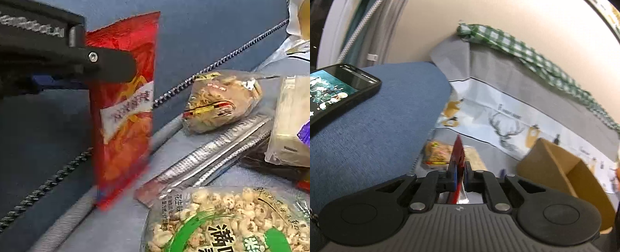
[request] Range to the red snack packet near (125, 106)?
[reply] 21.3cm
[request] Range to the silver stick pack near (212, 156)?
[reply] 28.1cm
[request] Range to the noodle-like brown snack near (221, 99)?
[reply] 30.0cm
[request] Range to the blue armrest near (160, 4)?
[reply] 29.8cm
